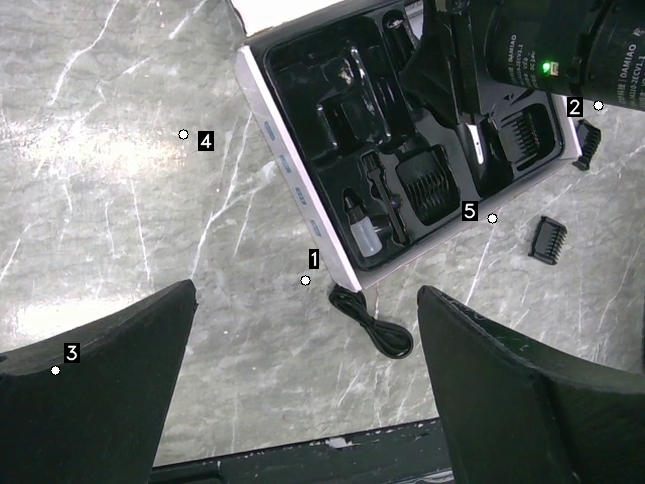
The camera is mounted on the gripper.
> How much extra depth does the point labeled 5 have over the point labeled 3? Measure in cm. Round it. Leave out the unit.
37
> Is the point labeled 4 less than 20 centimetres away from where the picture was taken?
no
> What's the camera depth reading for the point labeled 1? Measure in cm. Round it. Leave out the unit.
37
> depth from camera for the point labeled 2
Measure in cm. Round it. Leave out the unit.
47
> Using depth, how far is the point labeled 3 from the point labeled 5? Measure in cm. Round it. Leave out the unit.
44
